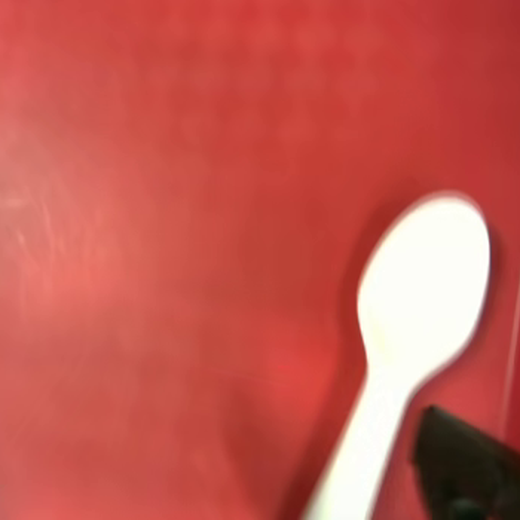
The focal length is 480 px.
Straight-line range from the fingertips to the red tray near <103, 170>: 117 mm.
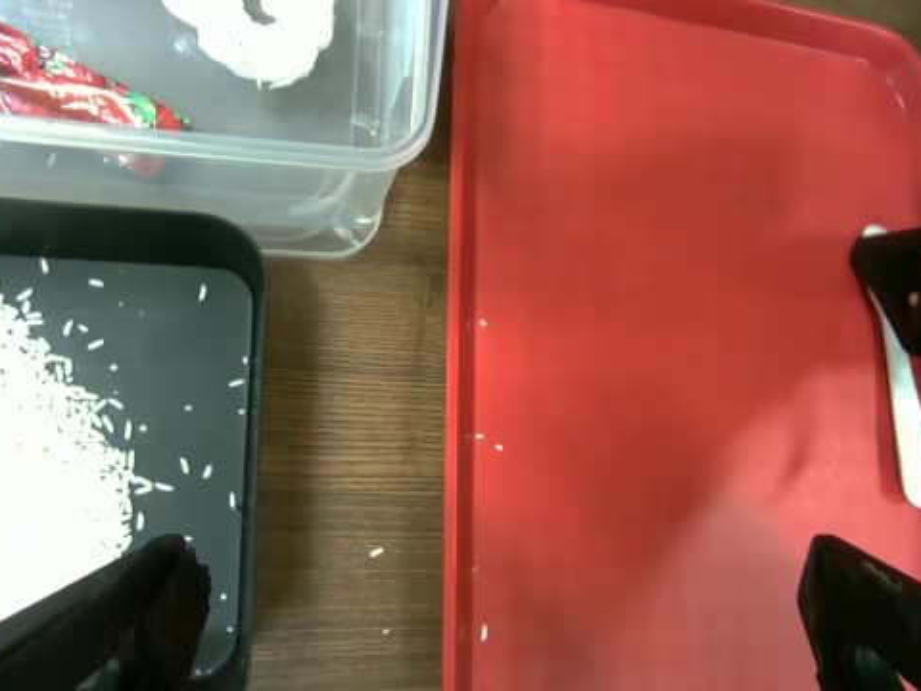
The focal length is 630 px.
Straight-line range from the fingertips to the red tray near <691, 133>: 305 mm.
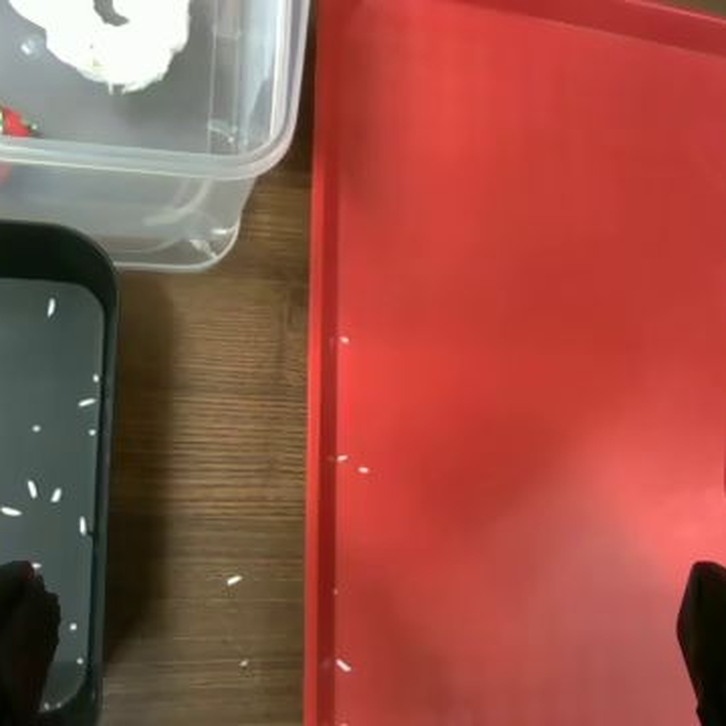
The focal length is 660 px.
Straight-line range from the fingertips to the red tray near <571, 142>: 306 mm.
